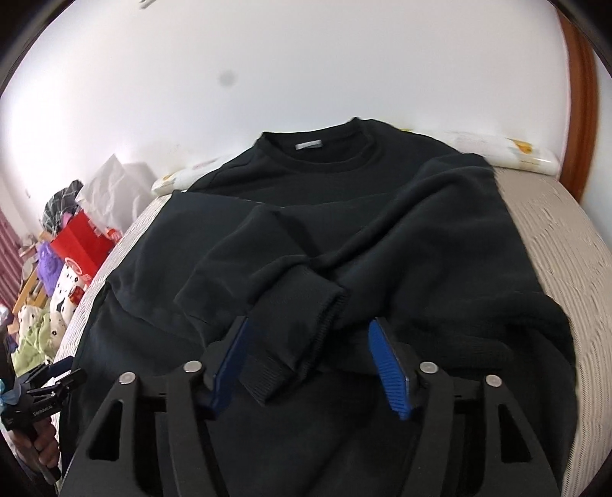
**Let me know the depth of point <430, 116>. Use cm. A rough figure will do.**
Around 30 centimetres.

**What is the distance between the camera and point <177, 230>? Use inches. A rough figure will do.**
Approximately 11 inches.

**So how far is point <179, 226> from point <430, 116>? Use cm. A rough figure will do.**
They're about 43 centimetres apart.

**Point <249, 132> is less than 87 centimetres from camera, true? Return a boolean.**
true

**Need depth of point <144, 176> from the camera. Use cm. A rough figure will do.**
50 centimetres or so.

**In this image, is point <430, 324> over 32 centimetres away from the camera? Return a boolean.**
false

